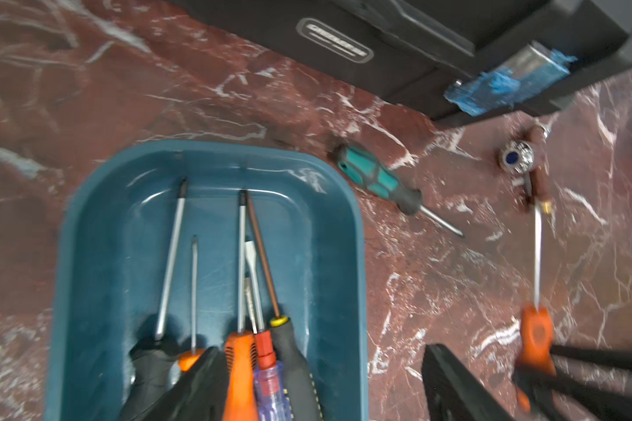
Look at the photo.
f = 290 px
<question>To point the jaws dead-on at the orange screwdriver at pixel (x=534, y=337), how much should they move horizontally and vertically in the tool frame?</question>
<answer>Right: 0.142m; down: 0.084m</answer>
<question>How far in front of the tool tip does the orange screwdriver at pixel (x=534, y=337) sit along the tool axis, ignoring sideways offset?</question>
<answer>About 0.072m</answer>
